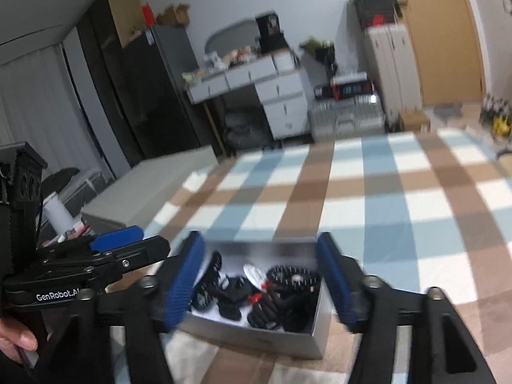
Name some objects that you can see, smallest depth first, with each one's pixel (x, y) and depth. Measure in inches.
1. gray open box: [208, 325]; 6.3 in
2. brown cardboard box: [410, 120]; 43.3 in
3. white cabinet: [391, 58]; 44.9 in
4. white drawer desk: [284, 90]; 61.3 in
5. white cabinet: [274, 89]; 62.0 in
6. brown cardboard box: [177, 15]; 67.9 in

